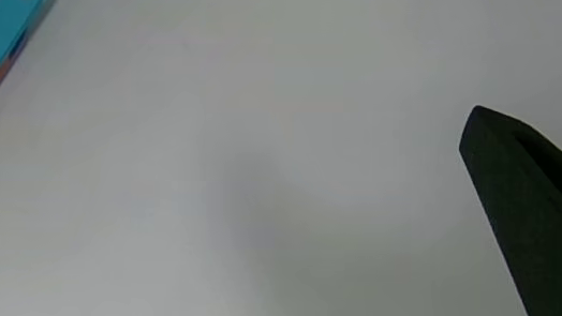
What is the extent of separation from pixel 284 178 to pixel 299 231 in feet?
0.070

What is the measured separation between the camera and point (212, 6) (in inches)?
11.43

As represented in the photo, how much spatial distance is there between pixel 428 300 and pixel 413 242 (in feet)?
0.068

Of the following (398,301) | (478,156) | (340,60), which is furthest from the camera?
(340,60)

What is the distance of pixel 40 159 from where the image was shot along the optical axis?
27.8 centimetres

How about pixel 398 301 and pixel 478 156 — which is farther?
pixel 398 301

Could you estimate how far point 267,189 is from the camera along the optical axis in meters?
0.271

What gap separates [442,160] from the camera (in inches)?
10.69

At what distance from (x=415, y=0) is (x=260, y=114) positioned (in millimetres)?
75

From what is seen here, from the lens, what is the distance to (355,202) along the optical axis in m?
0.269

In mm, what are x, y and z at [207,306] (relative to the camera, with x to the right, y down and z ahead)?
(-28, 56, 261)

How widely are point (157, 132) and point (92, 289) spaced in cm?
6.8

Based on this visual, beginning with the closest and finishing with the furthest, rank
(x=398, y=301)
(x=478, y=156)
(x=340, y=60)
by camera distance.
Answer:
(x=478, y=156) → (x=398, y=301) → (x=340, y=60)

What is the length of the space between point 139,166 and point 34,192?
0.045 meters

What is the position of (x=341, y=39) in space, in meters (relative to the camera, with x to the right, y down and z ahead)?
(0.022, -0.047, 0.284)

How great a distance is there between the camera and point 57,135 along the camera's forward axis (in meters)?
0.280

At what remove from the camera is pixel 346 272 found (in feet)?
0.861

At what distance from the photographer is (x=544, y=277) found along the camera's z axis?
0.360ft

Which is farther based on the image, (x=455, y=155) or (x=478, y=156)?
(x=455, y=155)

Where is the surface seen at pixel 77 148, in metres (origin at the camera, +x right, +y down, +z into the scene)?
(-0.084, -0.004, 0.278)

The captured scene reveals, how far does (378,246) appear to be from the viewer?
0.264 meters
